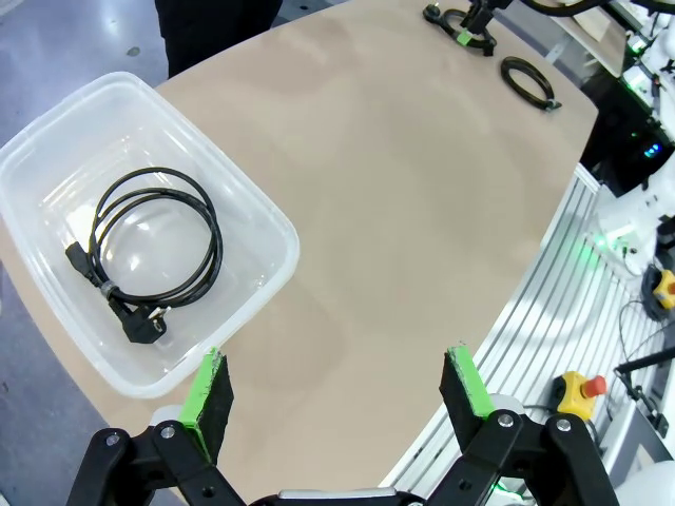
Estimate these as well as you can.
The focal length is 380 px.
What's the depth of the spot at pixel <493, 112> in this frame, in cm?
Roughly 65.3 cm from the viewpoint.

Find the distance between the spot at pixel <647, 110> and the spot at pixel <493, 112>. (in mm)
approx 1268 mm

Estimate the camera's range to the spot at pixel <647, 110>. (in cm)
I'd estimate 119.4 cm.

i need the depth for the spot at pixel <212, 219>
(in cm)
40.0 cm or so.

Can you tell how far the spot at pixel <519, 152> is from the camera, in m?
0.626 m from the camera.

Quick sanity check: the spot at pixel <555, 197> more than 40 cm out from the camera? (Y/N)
Y

